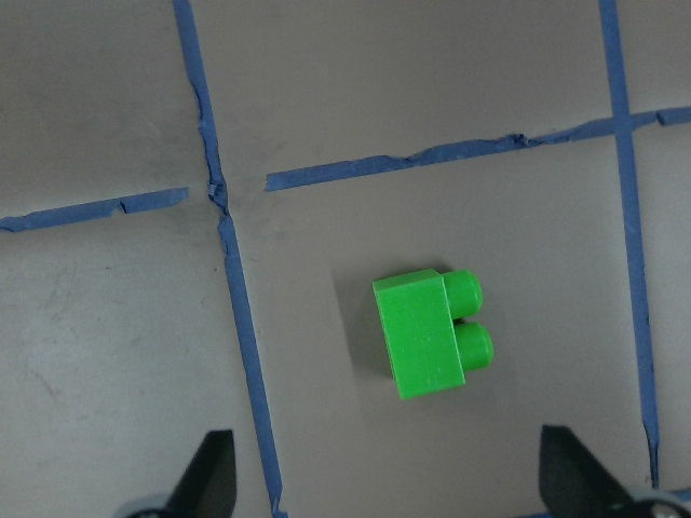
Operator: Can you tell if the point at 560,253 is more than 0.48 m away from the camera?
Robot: no
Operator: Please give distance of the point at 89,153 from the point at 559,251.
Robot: Straight line: 0.29 m.
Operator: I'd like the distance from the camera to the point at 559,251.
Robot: It's 0.30 m away.
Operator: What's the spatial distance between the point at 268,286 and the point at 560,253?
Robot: The distance is about 0.18 m.
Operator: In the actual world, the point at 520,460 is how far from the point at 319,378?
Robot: Around 0.14 m, point to point.
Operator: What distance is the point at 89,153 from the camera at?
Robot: Estimated at 0.29 m.
